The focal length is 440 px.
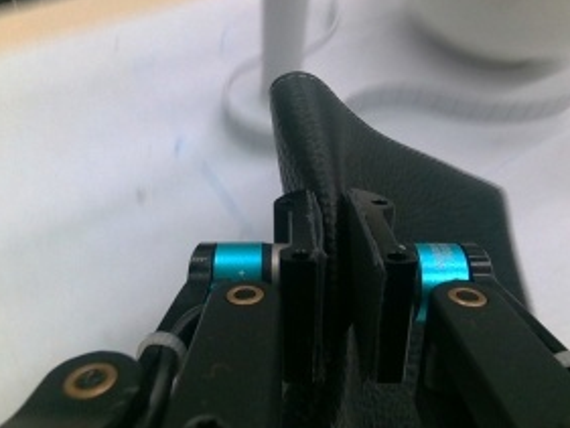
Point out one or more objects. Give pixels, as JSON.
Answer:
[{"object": "black leather wallet", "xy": [388, 187]}]

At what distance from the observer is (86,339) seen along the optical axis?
0.166 metres

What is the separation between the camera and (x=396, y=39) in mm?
259

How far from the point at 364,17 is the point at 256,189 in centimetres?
14.1

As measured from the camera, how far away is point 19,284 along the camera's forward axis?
176 millimetres

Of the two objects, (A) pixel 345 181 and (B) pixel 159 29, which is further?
(B) pixel 159 29

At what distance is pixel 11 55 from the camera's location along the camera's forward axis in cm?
25.3

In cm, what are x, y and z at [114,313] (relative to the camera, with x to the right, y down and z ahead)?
(-6.7, 3.9, 17.2)

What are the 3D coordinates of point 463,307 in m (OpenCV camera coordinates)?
(0.029, 0.015, 0.070)

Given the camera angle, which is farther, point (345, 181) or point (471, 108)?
point (471, 108)

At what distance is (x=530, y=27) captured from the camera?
0.203m

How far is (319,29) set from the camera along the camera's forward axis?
26.4 centimetres

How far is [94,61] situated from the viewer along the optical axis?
0.833 feet

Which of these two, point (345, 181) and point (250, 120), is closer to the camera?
point (345, 181)

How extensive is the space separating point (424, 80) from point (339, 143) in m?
0.135

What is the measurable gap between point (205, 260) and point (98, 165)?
14.9cm

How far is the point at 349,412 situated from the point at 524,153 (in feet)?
0.619

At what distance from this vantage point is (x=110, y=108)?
0.234 m
